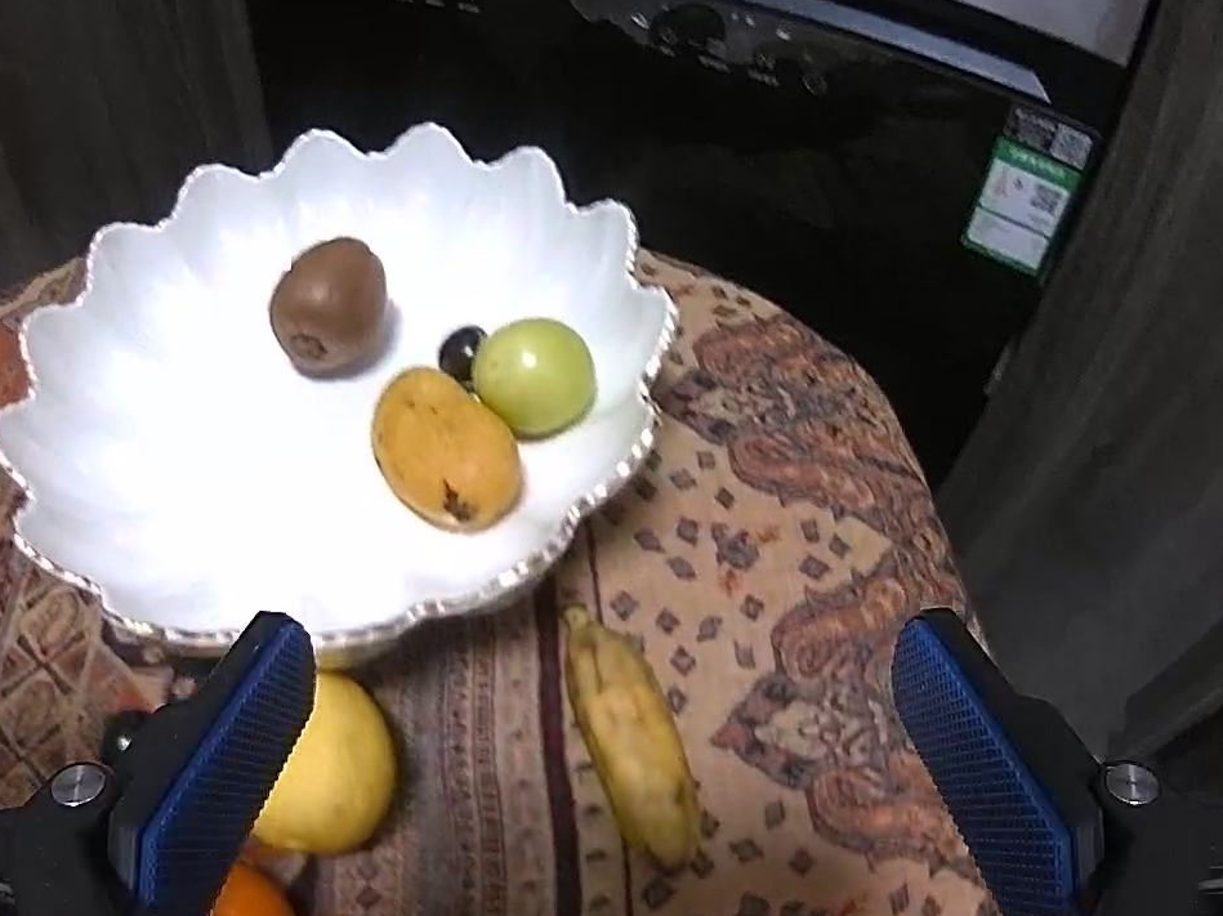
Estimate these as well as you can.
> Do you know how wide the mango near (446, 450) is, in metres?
0.049 meters
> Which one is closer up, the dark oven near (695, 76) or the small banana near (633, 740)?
the small banana
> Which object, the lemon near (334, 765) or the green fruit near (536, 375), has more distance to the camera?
the green fruit
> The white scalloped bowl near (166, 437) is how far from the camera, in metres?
0.328 meters
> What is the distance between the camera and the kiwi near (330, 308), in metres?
0.328 meters
